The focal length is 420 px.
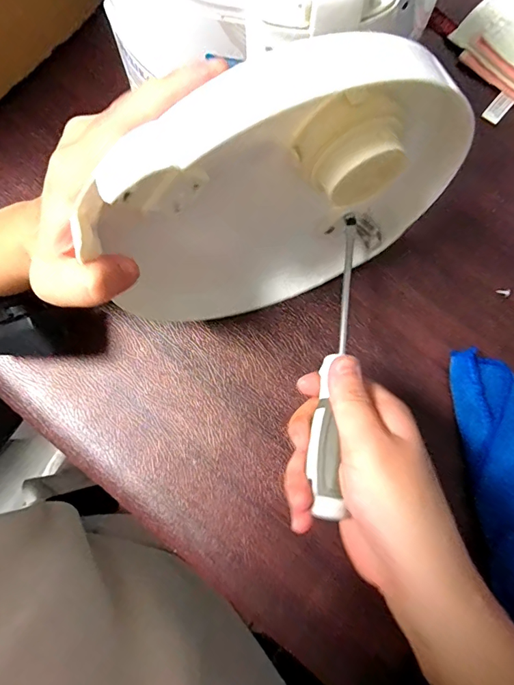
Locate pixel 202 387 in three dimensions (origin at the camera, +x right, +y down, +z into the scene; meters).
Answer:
(-0.042, 0.035, 0.327)

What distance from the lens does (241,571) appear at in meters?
0.30

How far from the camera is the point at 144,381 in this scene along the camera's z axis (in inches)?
12.93

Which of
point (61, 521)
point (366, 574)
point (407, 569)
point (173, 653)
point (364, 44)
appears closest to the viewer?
point (364, 44)

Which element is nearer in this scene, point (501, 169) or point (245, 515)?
point (245, 515)

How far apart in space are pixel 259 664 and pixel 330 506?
24.6 centimetres

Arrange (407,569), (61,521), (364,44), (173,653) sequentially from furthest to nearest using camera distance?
(61,521) > (173,653) > (407,569) > (364,44)

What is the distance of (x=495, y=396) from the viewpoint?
0.32m

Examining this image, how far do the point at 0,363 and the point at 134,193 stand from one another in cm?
22.3

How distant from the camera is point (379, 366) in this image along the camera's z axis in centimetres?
33.4

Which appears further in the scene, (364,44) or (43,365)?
(43,365)

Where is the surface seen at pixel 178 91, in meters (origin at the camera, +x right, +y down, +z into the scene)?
(-0.028, -0.090, 0.150)

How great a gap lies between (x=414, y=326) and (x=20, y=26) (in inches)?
15.88

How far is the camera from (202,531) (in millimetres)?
305

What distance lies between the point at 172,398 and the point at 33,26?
0.33 metres

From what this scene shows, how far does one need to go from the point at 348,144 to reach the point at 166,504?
0.866ft

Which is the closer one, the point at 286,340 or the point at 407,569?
the point at 407,569

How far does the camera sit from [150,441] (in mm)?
319

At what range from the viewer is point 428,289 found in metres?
0.35

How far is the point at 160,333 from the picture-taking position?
33.6cm

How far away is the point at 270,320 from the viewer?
33.9cm

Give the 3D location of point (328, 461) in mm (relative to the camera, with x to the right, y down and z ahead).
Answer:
(37, 62, 218)

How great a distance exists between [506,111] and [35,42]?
42.0 centimetres
